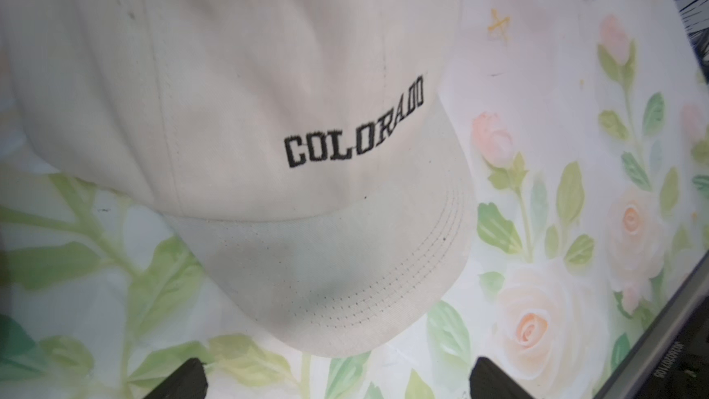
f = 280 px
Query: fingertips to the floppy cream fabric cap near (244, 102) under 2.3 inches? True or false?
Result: false
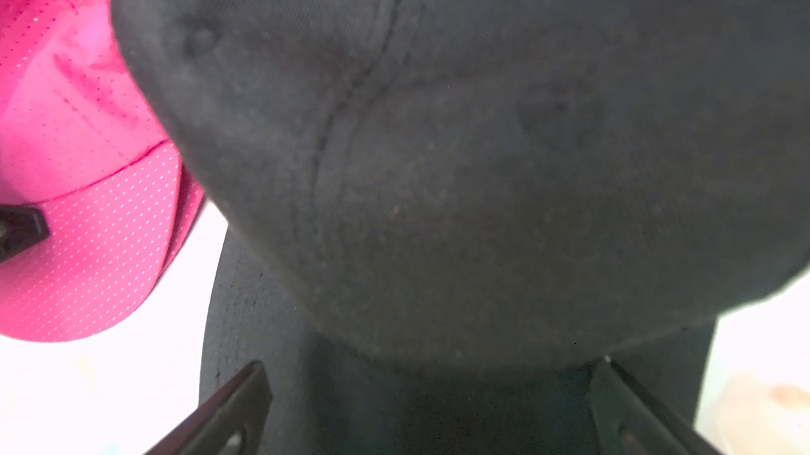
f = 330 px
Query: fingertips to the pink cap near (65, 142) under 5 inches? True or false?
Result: false
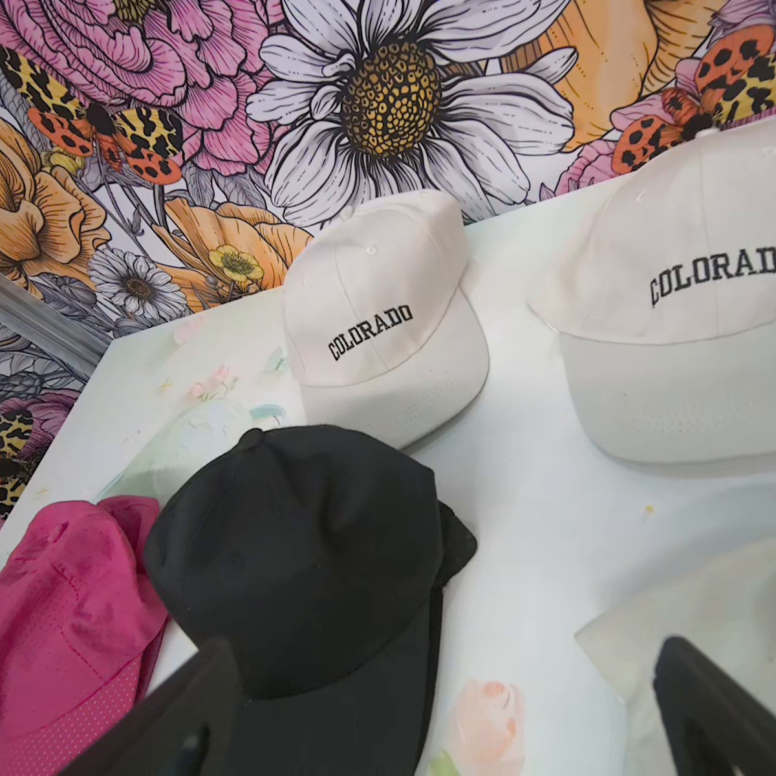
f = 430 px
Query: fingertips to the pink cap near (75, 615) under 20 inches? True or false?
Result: true
